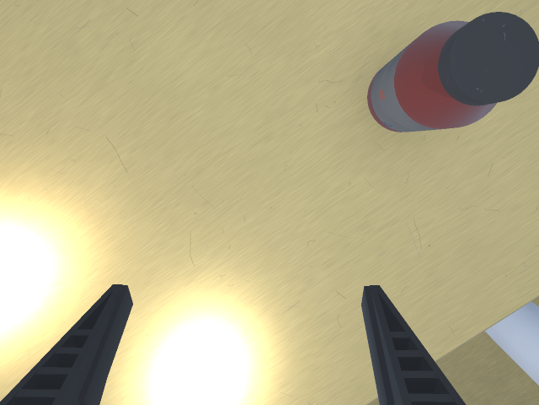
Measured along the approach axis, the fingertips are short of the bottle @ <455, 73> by 69 mm.
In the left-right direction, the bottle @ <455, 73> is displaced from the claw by 69 mm to the right.
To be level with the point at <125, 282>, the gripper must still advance 134 mm.
